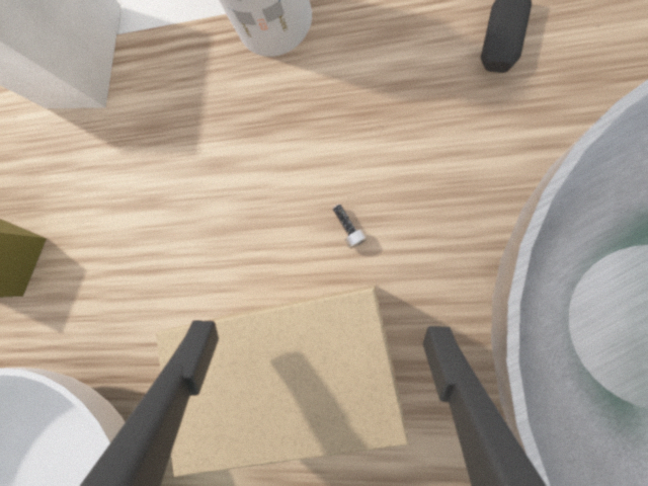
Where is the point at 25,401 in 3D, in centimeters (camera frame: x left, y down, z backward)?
(17.3, 9.2, -18.6)

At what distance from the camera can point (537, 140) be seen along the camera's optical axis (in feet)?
0.551

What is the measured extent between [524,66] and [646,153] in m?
0.076

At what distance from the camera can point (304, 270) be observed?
0.180 metres

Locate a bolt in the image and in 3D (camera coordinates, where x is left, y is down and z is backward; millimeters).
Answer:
[349,228], at (-14, -8, -170)

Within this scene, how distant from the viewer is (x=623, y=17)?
168 millimetres

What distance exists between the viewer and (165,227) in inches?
7.76

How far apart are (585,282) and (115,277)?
0.258m

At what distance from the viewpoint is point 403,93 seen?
182mm

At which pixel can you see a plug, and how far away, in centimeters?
[505, 34], 16.3 centimeters

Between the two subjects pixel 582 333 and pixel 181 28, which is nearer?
pixel 582 333

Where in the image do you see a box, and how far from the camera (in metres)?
[291, 386], 0.115 metres

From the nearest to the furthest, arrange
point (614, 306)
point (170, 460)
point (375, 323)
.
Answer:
point (375, 323) → point (614, 306) → point (170, 460)

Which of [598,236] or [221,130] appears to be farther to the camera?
[221,130]

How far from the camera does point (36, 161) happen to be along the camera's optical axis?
218 millimetres

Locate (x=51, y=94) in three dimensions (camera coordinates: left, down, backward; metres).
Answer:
(0.170, -0.093, -0.201)

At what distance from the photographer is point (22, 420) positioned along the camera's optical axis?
190 mm

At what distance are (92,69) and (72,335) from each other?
0.167 metres

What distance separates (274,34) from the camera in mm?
181

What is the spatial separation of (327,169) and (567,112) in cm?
12.8
